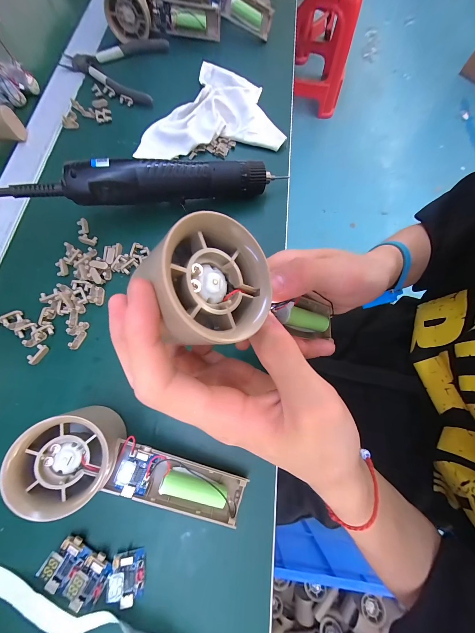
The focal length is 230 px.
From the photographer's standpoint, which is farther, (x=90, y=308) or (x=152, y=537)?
(x=90, y=308)

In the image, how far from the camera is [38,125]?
0.297m

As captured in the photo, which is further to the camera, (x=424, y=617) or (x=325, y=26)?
(x=325, y=26)

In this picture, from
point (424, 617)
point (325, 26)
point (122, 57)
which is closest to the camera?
point (424, 617)

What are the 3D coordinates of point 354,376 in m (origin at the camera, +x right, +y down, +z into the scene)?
(0.173, 0.089, 0.342)

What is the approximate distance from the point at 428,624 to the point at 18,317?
419 millimetres

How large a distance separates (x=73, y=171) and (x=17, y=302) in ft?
0.452

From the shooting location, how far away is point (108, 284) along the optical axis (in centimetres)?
24.3

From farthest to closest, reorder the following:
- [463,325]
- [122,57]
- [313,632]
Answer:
[313,632] > [122,57] > [463,325]

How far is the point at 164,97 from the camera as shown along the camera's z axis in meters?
0.347

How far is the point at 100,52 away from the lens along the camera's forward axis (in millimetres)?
324

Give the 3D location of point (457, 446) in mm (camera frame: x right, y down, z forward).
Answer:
(227, 134, 239)

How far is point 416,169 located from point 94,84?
167.1cm

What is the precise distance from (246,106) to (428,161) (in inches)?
63.28

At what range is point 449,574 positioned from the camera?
0.179 meters

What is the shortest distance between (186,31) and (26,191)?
36.6 centimetres

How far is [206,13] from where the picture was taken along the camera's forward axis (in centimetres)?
34.1

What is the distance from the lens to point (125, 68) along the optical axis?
33.7 cm

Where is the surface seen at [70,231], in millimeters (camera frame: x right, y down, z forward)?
(-184, -94, 256)

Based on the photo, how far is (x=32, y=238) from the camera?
251 millimetres

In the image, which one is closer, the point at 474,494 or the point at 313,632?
the point at 474,494

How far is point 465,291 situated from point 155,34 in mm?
557

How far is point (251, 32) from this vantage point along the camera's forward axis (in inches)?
14.09
